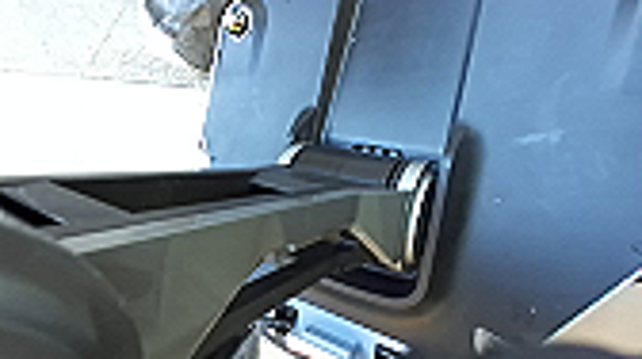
Operator: Could you estimate how far the surface at (376,24) is from the camera (inches)? Roughly is fine. Write numbers in words.
Robot: Twenty inches
Operator: Which one is more in the foreground, the surface at (139,74) or the surface at (254,116)?
Robot: The surface at (254,116)
Operator: How far is the surface at (139,74) from the surface at (517,315) (inches)? Roughly is fine. Write numbers in words.
Robot: Forty-six inches
